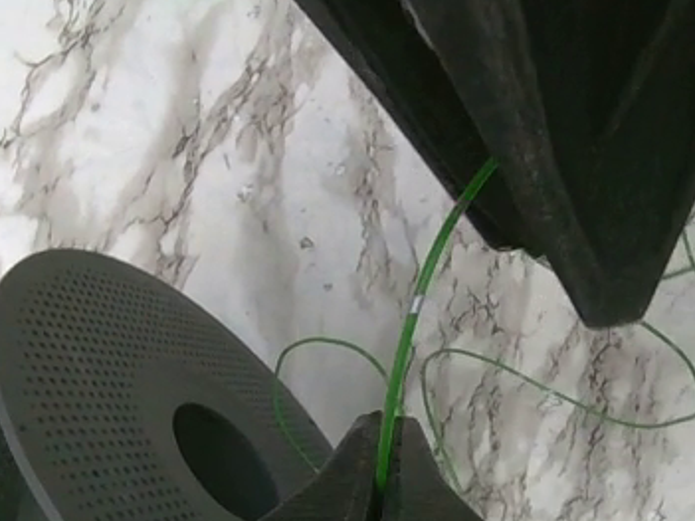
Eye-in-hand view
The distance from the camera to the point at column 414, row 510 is 3.7 inches.
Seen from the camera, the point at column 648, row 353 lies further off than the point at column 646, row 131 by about 9.6 inches.
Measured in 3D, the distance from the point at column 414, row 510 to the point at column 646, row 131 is 2.2 inches.
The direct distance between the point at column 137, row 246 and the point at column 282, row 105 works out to 4.3 inches.
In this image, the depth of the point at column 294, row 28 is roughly 16.8 inches.
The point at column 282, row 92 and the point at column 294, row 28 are 1.4 inches apart.
